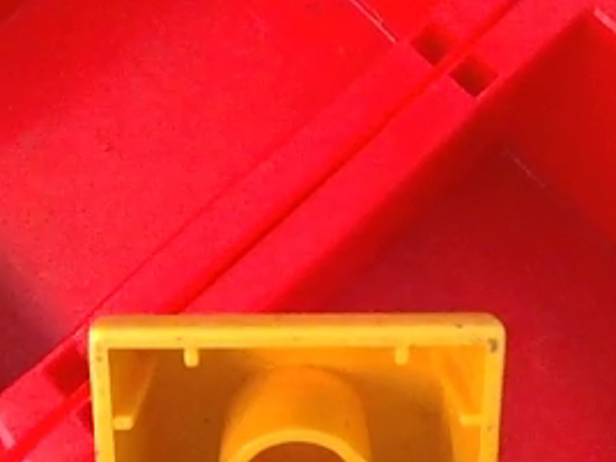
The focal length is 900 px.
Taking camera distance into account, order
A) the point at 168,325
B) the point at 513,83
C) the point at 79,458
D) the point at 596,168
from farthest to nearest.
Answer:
1. the point at 596,168
2. the point at 513,83
3. the point at 79,458
4. the point at 168,325

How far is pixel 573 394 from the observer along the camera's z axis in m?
0.23

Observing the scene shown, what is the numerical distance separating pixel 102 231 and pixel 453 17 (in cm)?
11.4

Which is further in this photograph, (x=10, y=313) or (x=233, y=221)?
(x=10, y=313)

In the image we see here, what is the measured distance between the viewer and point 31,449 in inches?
5.92

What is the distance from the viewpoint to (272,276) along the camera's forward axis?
155mm

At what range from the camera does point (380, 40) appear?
245 millimetres

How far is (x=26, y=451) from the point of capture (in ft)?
0.49

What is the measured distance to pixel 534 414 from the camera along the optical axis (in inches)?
8.88

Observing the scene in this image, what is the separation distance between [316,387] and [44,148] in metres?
0.18

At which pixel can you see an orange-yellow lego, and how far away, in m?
[297,460], 0.081 m

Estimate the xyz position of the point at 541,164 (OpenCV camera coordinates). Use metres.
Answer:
(0.059, -0.017, 0.229)

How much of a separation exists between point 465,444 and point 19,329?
17.9 cm

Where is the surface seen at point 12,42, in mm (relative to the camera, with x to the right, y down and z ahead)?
(-83, -53, 247)

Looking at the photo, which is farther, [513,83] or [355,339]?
[513,83]

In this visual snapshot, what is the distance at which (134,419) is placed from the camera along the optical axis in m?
0.07

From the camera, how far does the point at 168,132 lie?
242mm

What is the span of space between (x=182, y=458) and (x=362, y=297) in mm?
152
